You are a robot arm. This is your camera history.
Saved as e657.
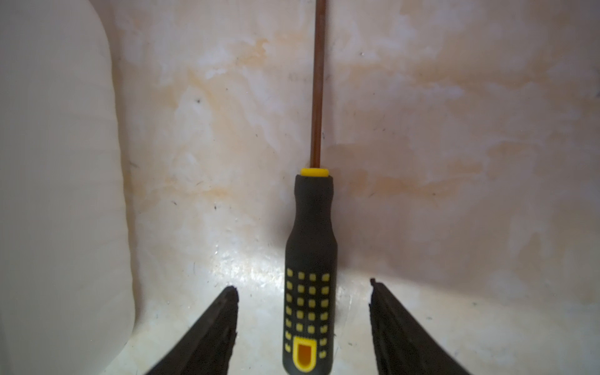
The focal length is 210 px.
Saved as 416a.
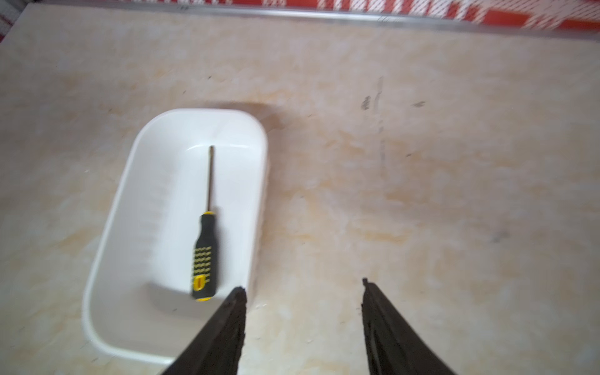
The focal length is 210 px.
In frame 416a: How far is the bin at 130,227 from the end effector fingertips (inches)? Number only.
9.6
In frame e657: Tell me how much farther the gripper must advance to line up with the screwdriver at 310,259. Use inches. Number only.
0.3
